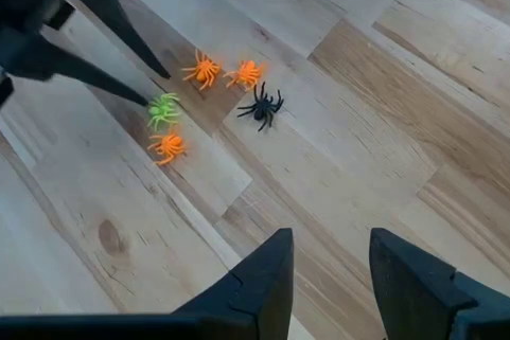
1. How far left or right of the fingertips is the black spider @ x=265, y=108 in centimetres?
3.7 cm to the left
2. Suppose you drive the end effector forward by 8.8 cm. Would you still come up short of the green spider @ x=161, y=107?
yes
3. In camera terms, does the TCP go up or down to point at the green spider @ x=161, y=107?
up
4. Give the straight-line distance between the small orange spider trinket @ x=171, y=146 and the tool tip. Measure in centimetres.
19.3 cm
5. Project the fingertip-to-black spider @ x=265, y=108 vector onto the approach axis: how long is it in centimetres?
15.3 cm
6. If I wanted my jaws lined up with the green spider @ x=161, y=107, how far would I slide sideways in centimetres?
12.2 cm to the left
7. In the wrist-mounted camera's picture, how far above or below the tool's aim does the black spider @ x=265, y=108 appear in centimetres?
2.0 cm up
